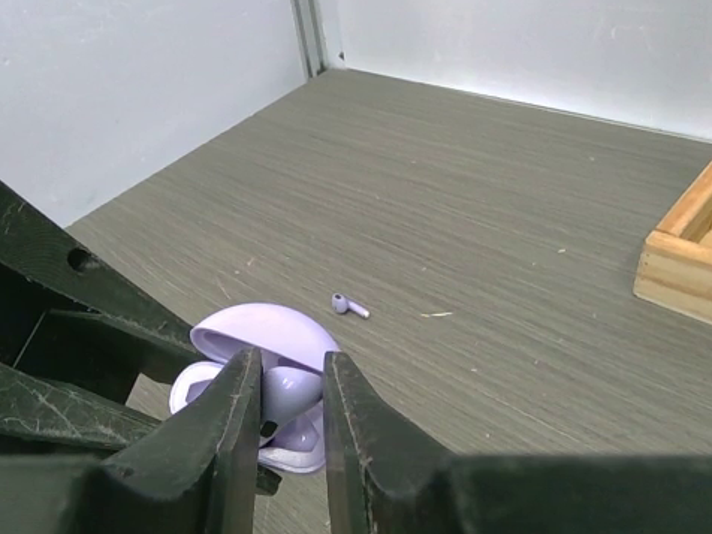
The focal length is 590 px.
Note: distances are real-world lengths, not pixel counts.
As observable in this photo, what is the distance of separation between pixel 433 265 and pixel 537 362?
130 millimetres

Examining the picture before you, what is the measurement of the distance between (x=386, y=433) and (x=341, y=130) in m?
0.655

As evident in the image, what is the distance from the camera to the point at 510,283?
479 mm

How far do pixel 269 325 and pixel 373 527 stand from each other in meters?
0.105

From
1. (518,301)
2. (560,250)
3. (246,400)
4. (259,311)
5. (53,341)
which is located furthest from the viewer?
(560,250)

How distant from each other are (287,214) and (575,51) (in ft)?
1.162

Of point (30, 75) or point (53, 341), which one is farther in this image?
point (30, 75)

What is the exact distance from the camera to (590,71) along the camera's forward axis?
2.163 ft

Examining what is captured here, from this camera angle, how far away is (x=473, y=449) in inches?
14.55

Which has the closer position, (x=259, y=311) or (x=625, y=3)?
(x=259, y=311)

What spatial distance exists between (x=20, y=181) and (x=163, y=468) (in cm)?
69.0

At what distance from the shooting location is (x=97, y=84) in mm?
681

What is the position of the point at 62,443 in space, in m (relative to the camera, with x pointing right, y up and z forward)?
(-0.087, -0.052, 0.164)

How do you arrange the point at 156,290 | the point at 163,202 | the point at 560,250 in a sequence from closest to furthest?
the point at 560,250, the point at 156,290, the point at 163,202

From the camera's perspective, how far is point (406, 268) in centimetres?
50.9

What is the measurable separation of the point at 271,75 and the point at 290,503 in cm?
67.9

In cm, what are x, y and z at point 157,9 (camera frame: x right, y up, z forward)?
(-24.2, 31.4, 70.7)

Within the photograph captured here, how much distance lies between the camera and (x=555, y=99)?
2.304 ft

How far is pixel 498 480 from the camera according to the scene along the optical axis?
0.033 meters

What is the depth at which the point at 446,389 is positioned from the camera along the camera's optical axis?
1.335 feet

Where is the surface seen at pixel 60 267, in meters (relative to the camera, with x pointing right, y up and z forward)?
(-0.089, 0.000, 0.168)

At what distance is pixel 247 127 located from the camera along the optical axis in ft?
2.513

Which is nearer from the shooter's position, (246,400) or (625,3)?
(246,400)
